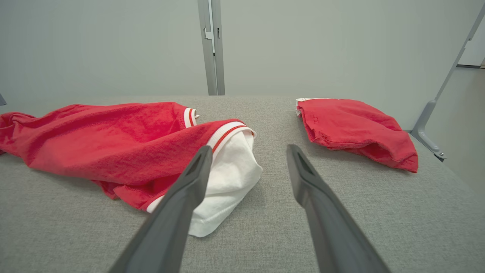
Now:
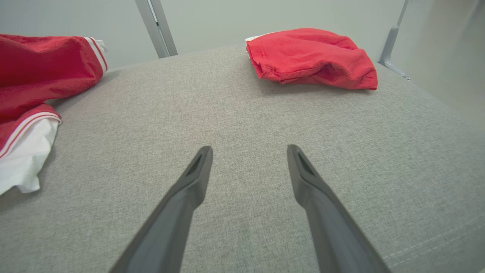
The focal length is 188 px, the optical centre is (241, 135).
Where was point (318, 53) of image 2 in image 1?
[367, 131]
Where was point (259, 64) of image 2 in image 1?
[312, 130]
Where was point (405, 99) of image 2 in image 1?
[443, 188]
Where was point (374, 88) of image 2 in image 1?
[414, 171]
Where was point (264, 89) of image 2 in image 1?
[311, 149]
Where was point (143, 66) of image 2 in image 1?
[201, 101]
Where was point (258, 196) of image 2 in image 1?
[302, 255]
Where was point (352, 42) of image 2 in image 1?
[396, 123]
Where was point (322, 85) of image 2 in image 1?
[364, 157]
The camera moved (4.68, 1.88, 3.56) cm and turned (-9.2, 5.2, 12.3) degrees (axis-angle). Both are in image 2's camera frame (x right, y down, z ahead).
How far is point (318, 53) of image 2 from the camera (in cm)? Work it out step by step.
Match in image 1: (367, 131)
Lens distortion: small
Without the rotation = (367, 131) rotated by (9.2, -5.2, -12.3) degrees = (340, 77)
Shift in y = 77 - 53 = 24 px
Pixels from centre = 77 - 135 = -58 px
Depth = (focal length * move down - pixels from centre * move ahead) / shift = (188 * 1.88 - (-58) * 3.56) / 24 = (353.44 - (-206.48)) / 24 = 559.92 / 24 = 23.3 cm
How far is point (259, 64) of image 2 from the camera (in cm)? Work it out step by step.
Match in image 1: (312, 130)
Lens distortion: small
Without the rotation = (312, 130) rotated by (9.2, -5.2, -12.3) degrees = (289, 87)
Shift in x = 289 - 259 = 30 px
Pixels from centre = 289 - 241 = 48 px
Depth = (focal length * move right - pixels from centre * move ahead) / shift = (188 * 4.68 - 48 * 3.56) / 30 = (879.84 - 170.88) / 30 = 708.96 / 30 = 23.6 cm
